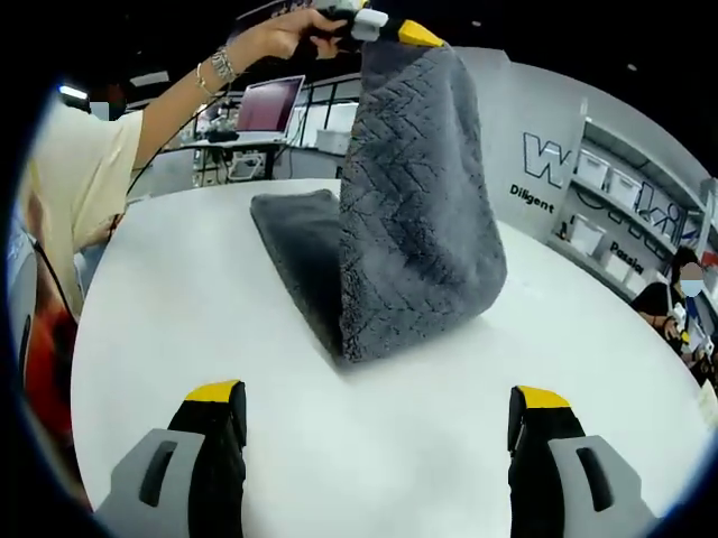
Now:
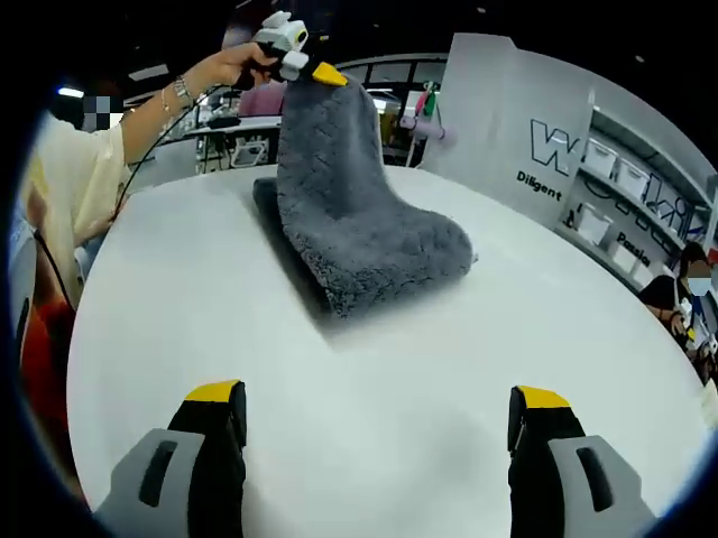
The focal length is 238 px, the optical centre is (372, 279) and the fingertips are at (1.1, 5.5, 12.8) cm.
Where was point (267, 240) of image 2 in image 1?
[270, 259]
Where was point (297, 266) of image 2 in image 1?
[304, 286]
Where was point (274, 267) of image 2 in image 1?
[278, 286]
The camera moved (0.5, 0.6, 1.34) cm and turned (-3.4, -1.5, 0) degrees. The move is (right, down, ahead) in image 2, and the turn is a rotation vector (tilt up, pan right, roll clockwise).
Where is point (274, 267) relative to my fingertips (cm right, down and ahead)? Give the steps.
Match in image 1: (278, 286)
Lens distortion: too large to triangulate
Estimated depth ≈ 21.9 cm
Right of the camera ≈ -9.6 cm
Down from the camera ≈ -1.2 cm
From the fingertips = (right, down, depth) - fingertips = (-9.6, -1.2, 21.9) - (1.1, 5.5, 12.8) = (-10.7, -6.7, 9.1) cm
Between the fingers? no
